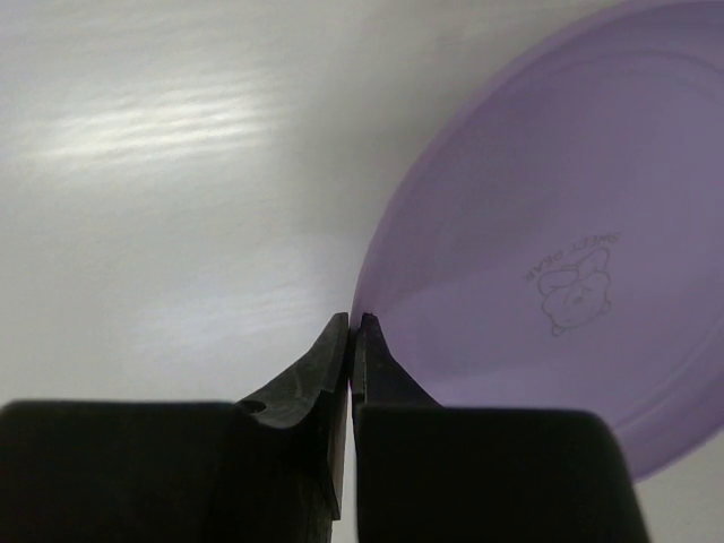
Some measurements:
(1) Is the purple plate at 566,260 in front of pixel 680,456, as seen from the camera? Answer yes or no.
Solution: yes
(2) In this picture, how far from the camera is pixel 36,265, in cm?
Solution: Estimated at 17.0 centimetres.
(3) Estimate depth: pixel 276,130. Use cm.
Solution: Close to 15.6 centimetres.
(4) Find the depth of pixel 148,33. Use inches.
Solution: That's 5.6 inches.
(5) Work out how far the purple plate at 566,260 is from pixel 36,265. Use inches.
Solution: Roughly 8.1 inches.
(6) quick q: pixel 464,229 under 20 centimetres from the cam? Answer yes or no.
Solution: yes
